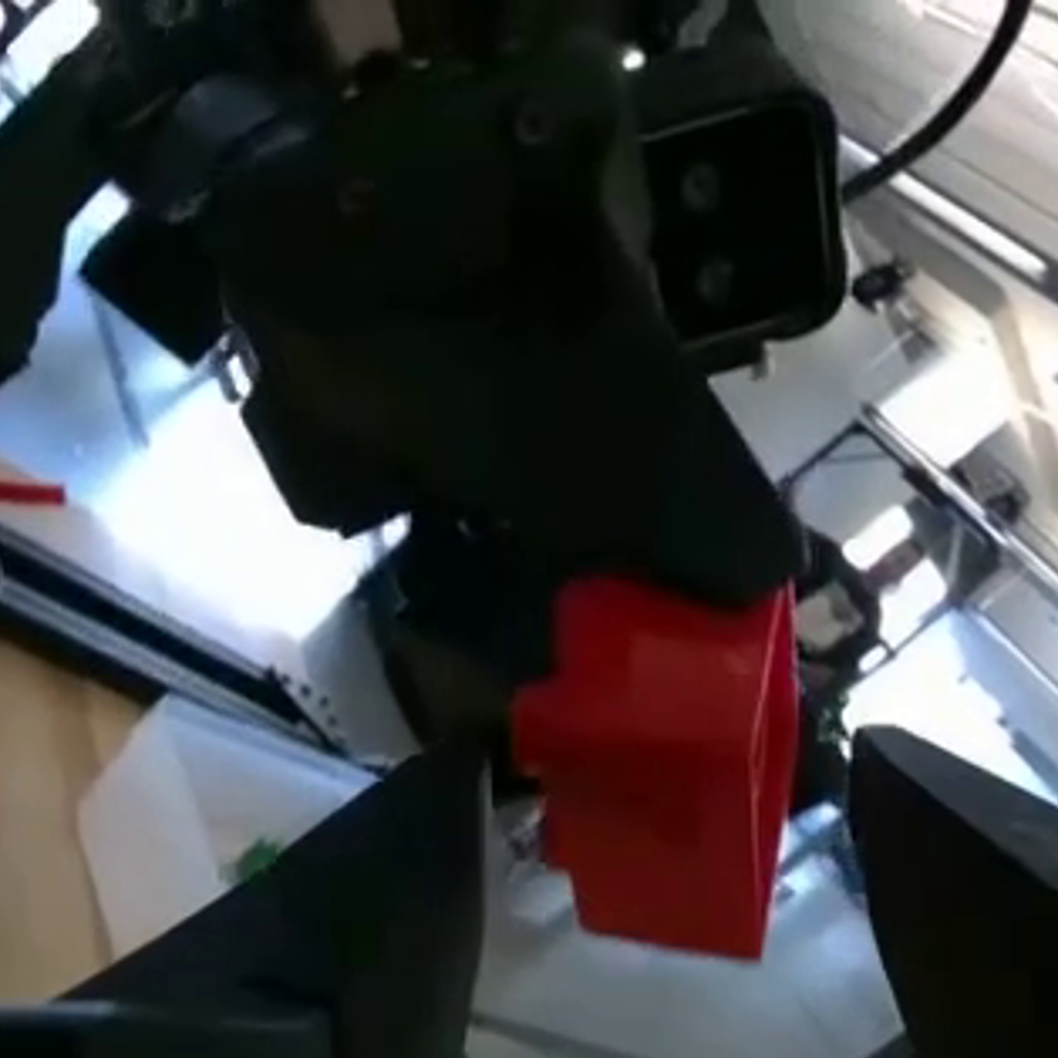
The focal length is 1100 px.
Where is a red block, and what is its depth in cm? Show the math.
Location: (655, 726)
Endpoints: (641, 942), (662, 595)
Span in pixels = sqrt((662 - 641)^2 + (942 - 595)^2) = 348 px
Actual span: about 3.5 cm
Depth = focal length * actual span / span in pixels = 1100 * 3.5 / 348 = 11.1 cm
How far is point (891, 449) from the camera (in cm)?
475.5
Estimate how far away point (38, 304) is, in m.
0.45
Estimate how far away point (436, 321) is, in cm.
13.0
